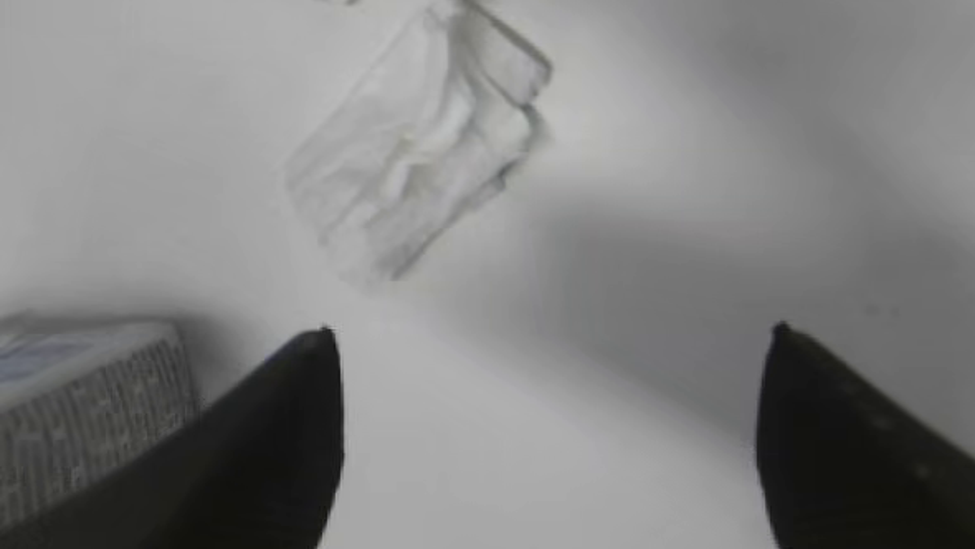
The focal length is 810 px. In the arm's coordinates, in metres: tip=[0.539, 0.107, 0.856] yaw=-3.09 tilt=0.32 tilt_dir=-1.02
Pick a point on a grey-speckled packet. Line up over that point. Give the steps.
Grey-speckled packet: pixel (83, 402)
Going straight down, the gripper lands at: (592, 270)
Offset right in the image ≈ -0.099 m
Offset up in the image ≈ -0.020 m
Image right, in the arm's axes = (cos(yaw), sin(yaw)) = (cos(-3.09), sin(-3.09)) = (-0.999, -0.052)
Image up, in the arm's axes = (-sin(yaw), cos(yaw)) = (0.052, -0.999)
Move = offset right × image right + offset up × image up = -0.099 × (-0.999, -0.052) + (-0.020) × (0.052, -0.999) = (0.098, 0.025) m
Target = tip + move = (0.539, 0.107) + (0.098, 0.025) = (0.637, 0.132) m
Length of the move = √(0.098² + 0.025²) = 0.101 m
Lined up already (within 0.02 m)? 0.101 ≥ 0.02, so no
